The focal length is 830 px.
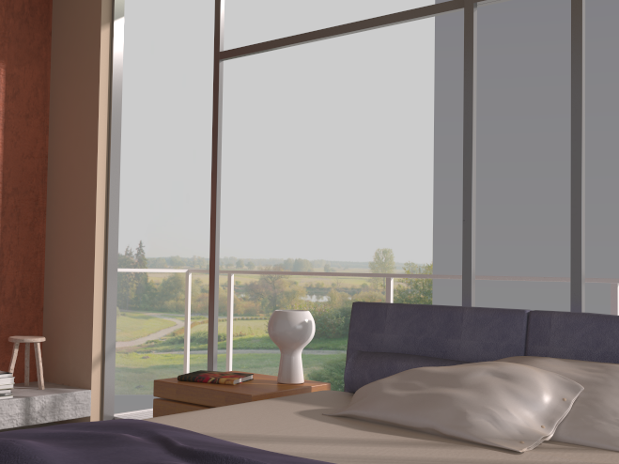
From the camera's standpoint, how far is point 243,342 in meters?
22.7

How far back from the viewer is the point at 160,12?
22.6m

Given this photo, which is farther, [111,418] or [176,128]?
[176,128]

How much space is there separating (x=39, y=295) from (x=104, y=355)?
72 cm

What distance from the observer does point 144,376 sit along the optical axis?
22.1 m

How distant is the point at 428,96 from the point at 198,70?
662 cm

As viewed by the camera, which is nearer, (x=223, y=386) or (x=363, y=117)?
(x=223, y=386)

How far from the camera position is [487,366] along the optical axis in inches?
115

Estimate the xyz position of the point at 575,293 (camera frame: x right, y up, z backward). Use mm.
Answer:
(1144, -266, -3672)

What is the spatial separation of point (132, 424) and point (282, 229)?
20.4 meters

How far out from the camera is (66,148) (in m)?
5.78

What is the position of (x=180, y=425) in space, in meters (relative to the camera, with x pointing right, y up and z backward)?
(-0.43, -0.65, -2.79)

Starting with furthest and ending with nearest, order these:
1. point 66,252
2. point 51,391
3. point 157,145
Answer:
1. point 157,145
2. point 66,252
3. point 51,391

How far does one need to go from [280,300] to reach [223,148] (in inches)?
175

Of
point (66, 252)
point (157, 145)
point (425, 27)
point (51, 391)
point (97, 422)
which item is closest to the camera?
point (97, 422)

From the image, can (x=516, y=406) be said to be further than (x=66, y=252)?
No

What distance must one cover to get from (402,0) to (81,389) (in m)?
20.5

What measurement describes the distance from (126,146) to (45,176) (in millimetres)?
16706

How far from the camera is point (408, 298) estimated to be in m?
23.7

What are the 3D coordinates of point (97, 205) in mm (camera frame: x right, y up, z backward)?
(-1433, 181, -5549)

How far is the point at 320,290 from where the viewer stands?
23.2m

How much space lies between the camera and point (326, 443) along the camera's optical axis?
2560mm

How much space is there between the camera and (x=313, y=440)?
259 centimetres
